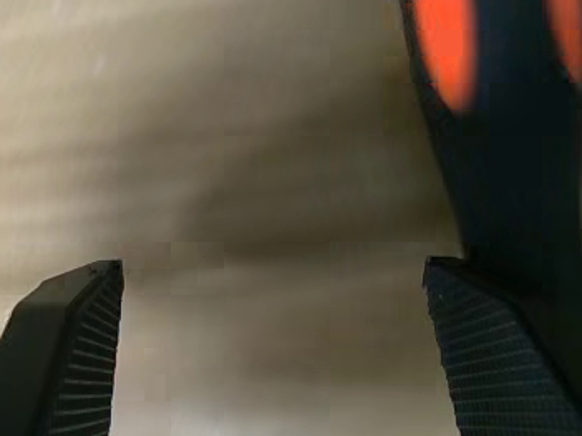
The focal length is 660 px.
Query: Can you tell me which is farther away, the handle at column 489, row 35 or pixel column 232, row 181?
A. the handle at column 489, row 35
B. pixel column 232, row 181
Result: B
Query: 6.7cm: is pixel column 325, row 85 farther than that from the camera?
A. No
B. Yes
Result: B
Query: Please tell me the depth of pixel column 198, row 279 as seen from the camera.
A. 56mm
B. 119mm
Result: B
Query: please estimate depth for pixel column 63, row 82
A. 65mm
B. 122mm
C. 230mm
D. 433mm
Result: B
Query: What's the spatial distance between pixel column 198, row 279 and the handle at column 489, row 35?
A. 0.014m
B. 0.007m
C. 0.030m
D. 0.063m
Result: D
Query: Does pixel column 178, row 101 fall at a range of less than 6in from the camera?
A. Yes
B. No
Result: A
